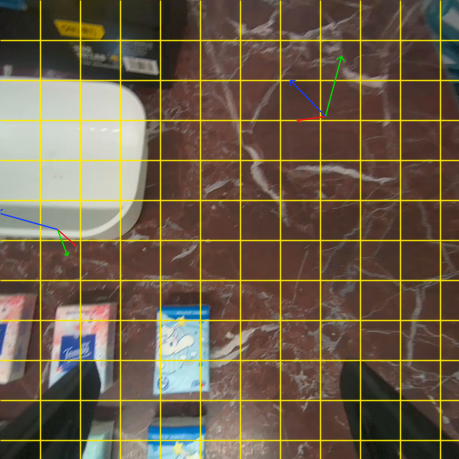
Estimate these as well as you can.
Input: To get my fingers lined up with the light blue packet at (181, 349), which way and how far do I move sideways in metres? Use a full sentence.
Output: Lining my fingers up with the light blue packet at (181, 349) takes a sideways move of 0.037 metres left.
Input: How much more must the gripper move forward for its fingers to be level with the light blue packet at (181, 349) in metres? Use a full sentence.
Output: The gripper's remaining advance to be level with the light blue packet at (181, 349) is 0.111 metres.
